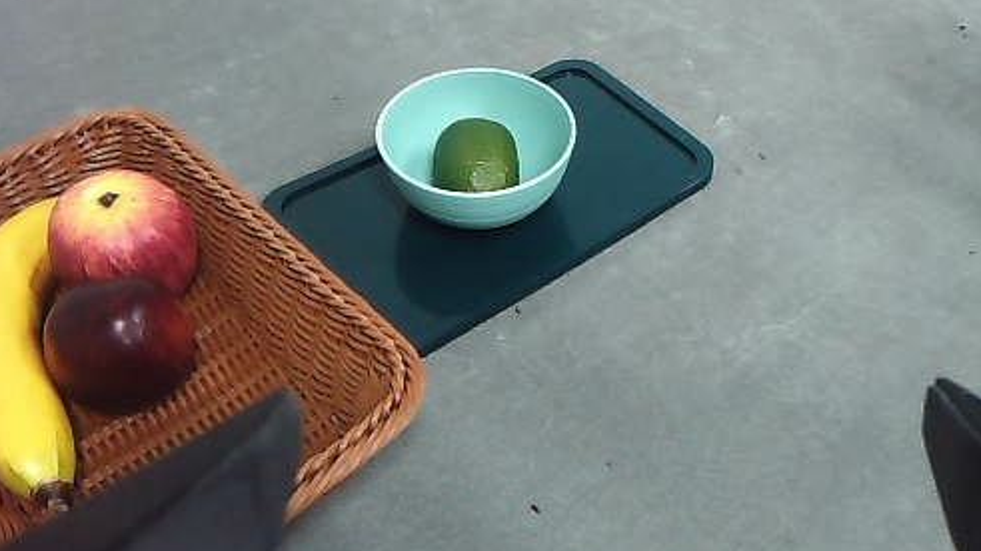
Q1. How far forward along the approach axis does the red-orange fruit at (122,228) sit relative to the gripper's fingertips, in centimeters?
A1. 31.6 centimeters.

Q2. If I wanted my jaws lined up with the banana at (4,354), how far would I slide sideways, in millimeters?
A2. Left 288 millimeters.

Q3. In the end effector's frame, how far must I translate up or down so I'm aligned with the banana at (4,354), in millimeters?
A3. Down 150 millimeters.

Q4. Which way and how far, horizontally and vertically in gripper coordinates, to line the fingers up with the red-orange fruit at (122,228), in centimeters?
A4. Left 24.8 centimeters / down 10.6 centimeters.

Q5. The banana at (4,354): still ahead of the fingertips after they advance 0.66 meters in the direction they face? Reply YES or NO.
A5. NO.

